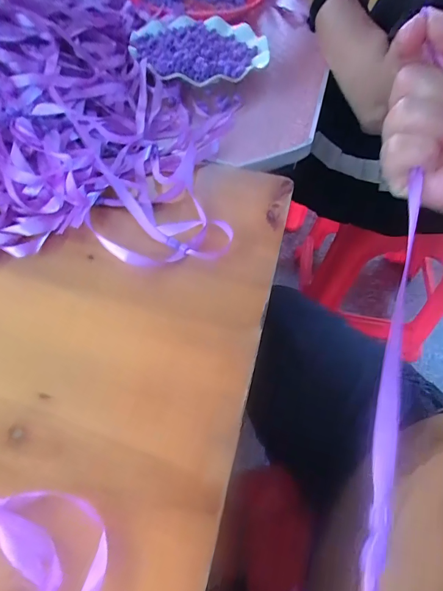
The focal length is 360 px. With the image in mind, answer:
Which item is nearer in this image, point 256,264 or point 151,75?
point 256,264

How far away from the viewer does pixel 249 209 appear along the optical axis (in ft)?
1.10

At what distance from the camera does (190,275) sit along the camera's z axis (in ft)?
0.96

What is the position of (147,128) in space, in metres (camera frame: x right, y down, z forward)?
(-0.082, -0.185, 0.400)

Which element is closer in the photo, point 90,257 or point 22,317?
point 22,317

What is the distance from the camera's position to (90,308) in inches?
10.64

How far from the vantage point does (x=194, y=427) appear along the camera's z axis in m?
0.23

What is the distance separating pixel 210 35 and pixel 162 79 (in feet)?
0.50

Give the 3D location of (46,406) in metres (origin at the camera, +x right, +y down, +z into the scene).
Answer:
(-0.113, 0.072, 0.233)

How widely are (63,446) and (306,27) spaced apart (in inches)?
26.04

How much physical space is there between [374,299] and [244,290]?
1.02 metres

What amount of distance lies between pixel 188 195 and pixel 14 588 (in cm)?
29.8

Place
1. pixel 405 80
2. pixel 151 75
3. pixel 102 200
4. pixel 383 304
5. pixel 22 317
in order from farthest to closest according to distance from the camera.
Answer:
pixel 383 304 → pixel 151 75 → pixel 102 200 → pixel 22 317 → pixel 405 80

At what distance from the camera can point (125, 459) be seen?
0.706ft

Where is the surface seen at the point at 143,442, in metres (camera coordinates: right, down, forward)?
(-0.048, 0.090, 0.220)

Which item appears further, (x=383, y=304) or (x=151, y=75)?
(x=383, y=304)

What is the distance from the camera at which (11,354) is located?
25.0cm

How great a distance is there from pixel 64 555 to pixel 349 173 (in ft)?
2.01

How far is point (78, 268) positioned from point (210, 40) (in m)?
0.41

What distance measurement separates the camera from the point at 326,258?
0.89 m

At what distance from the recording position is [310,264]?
1.29 metres

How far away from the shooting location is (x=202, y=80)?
1.443ft

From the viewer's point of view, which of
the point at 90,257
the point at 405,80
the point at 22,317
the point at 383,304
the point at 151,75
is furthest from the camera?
the point at 383,304
